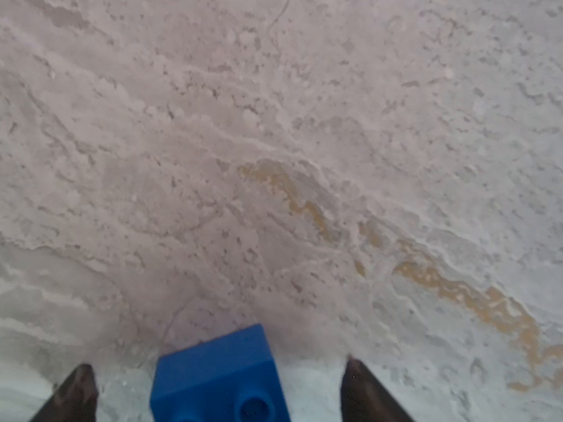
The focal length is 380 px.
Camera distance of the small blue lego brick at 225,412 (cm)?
The small blue lego brick at 225,412 sits about 9.4 centimetres away.
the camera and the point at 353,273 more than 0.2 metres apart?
No.
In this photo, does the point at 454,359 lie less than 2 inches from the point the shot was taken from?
No.
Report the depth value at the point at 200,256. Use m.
Estimated at 0.110 metres.
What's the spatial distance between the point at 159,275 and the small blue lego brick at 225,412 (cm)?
Looks like 3.7 centimetres.
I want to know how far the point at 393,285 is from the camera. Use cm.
About 12.4 centimetres.
